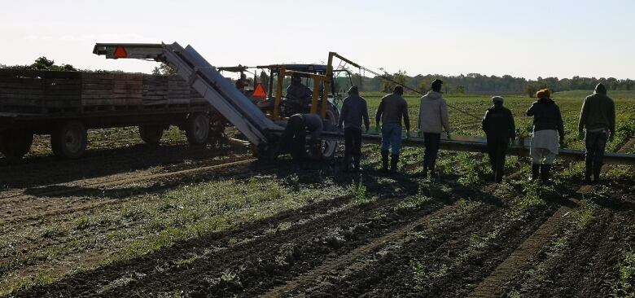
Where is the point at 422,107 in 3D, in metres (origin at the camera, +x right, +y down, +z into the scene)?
(1.93, -0.75, 14.14)

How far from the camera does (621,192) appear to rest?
1208 centimetres

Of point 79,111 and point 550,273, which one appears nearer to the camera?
point 550,273

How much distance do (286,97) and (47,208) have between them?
26.6ft

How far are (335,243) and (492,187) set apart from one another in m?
5.02

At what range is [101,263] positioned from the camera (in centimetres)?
759

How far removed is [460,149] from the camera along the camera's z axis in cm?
1512

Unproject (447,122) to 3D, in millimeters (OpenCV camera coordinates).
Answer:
(2359, -481, 14031)

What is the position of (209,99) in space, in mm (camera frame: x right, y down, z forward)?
(-2331, -1064, 16688)

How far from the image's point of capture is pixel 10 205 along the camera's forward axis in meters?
11.1

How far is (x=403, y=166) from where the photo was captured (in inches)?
622

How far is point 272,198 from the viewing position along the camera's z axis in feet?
38.0

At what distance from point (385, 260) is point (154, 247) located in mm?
2459

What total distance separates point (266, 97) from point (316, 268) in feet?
38.3

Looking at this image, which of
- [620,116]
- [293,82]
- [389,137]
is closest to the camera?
[389,137]

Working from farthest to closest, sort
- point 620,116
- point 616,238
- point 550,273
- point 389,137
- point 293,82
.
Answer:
1. point 620,116
2. point 293,82
3. point 389,137
4. point 616,238
5. point 550,273

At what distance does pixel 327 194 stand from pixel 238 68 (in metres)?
6.42

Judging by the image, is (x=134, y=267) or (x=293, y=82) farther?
(x=293, y=82)

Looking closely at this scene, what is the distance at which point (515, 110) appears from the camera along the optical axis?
1822 inches

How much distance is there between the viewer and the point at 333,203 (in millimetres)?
11047

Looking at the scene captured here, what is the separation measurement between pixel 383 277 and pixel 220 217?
10.8 ft

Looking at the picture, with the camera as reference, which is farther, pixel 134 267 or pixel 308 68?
pixel 308 68

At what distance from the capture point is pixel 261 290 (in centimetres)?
677
